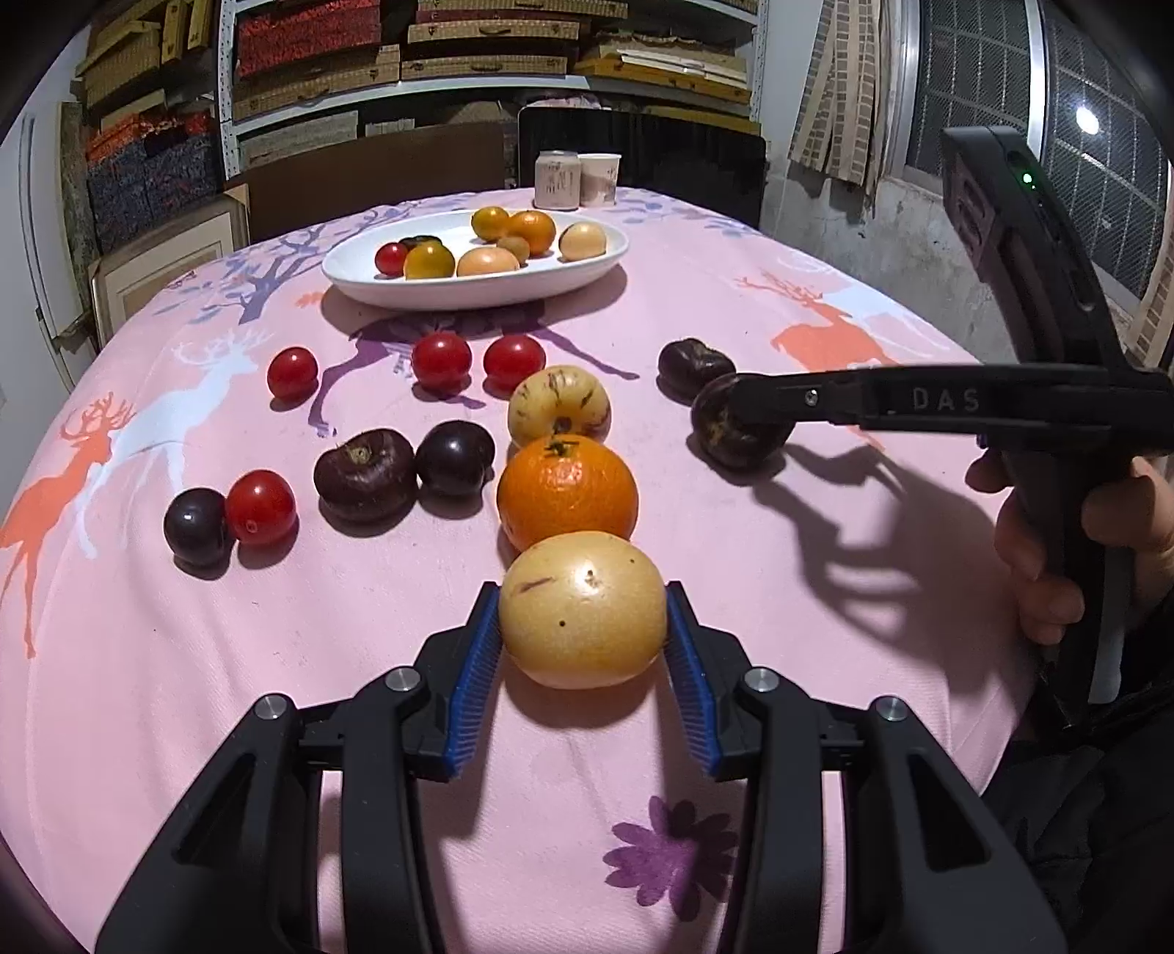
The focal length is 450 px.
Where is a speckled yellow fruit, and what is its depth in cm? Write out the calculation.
Pixel: (558, 403)
Opposite edges: (508, 409), (608, 398)
Size in the image = sqrt((608 - 508)^2 + (409 - 398)^2) = 101 px
Real size: about 3.9 cm
Distance = focal length * real size / size in the image = 450 * 3.9 / 101 = 17.4 cm
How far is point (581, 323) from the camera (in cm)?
28.5
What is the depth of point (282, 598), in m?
0.132
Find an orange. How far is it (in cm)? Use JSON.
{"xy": [567, 492], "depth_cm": 13.0}
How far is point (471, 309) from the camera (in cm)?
29.3
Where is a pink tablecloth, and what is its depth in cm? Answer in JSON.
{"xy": [734, 293], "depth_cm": 34.4}
